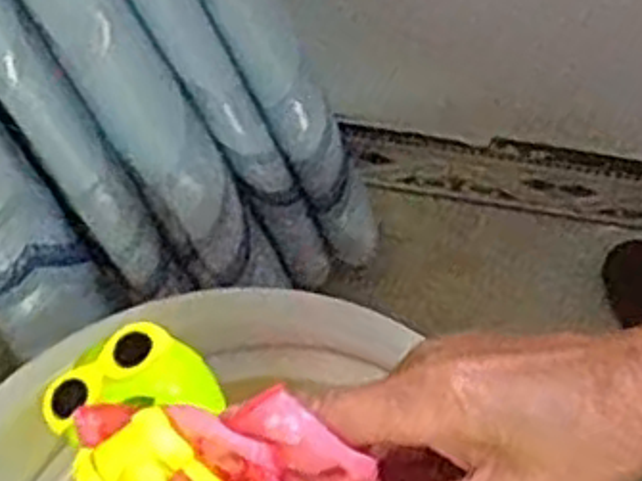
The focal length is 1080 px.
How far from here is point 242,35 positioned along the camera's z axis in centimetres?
55.3

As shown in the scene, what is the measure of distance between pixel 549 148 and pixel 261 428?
0.52 metres

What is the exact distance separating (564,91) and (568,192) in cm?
14.1

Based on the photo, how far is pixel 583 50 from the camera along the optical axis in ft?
2.21

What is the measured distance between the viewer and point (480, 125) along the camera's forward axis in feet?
2.53

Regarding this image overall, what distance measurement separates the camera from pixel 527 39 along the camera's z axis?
2.203 ft

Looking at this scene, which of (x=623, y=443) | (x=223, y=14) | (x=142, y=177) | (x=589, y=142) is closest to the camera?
(x=623, y=443)

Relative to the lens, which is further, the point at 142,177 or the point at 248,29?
the point at 142,177

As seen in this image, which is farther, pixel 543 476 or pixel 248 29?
pixel 248 29

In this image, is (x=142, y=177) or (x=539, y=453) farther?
(x=142, y=177)

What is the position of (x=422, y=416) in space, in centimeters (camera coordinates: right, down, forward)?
(3.0, 5.2, 31.7)

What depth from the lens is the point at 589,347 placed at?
12.74 inches

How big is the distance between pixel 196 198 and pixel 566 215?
358mm

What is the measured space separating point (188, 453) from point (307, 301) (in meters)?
0.25

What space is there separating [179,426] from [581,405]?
0.12 m

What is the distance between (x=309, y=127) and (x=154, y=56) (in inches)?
5.35

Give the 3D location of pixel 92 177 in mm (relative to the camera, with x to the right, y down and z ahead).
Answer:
(-120, -34, 583)

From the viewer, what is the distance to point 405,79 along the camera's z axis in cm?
73.2

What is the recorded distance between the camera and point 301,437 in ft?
1.01

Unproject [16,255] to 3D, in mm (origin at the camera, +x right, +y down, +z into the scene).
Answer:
(-165, 8, 606)

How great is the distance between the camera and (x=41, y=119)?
0.54 m

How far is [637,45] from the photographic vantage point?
0.66 m

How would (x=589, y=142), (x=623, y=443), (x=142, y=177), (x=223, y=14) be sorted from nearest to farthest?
(x=623, y=443), (x=223, y=14), (x=142, y=177), (x=589, y=142)
